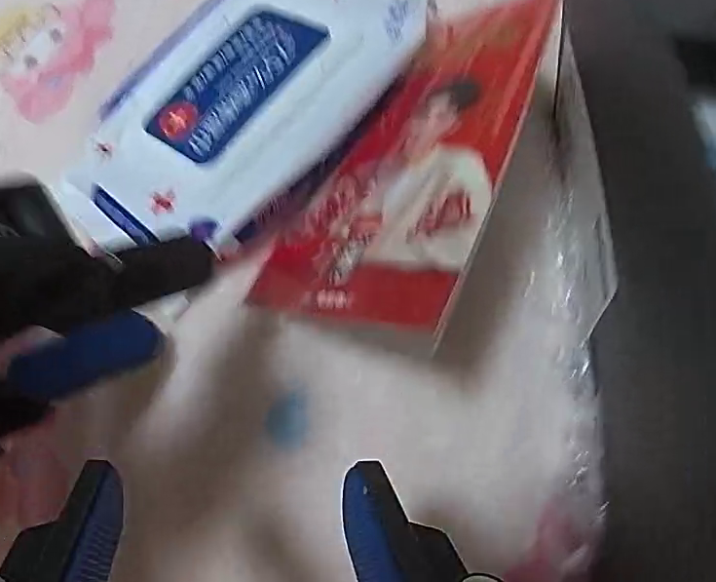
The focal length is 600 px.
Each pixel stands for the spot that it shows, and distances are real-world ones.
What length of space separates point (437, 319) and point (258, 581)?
9.5cm

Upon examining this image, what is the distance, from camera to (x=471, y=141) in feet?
0.564

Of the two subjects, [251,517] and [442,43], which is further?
[442,43]

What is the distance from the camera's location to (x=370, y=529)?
9.7 centimetres

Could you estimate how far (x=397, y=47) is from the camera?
21.4 centimetres

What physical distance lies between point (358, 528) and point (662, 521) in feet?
0.214

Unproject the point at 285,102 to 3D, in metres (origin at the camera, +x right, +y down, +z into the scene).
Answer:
(-0.024, -0.069, 0.211)

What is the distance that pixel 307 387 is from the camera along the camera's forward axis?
0.187 m

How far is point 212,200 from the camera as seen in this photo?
0.666 ft

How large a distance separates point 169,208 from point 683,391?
6.79 inches

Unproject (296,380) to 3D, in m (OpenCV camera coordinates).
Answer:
(-0.019, 0.028, 0.188)

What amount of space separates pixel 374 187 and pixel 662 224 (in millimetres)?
96

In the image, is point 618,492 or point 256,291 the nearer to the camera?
point 618,492

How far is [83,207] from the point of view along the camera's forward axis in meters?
0.219

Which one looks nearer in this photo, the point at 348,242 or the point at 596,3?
the point at 596,3

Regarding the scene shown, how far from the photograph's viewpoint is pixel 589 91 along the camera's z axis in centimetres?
16.7

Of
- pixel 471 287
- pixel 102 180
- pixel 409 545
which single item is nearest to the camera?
pixel 409 545

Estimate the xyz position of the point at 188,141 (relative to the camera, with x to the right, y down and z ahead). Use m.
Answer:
(-0.061, -0.056, 0.212)

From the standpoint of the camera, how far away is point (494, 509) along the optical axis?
0.541ft

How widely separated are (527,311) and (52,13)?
0.290 meters

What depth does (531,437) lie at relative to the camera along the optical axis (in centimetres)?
17.2

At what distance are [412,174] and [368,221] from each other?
2.0 cm

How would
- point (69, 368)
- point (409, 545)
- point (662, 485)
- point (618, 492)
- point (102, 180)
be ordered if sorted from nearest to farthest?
1. point (409, 545)
2. point (662, 485)
3. point (618, 492)
4. point (69, 368)
5. point (102, 180)
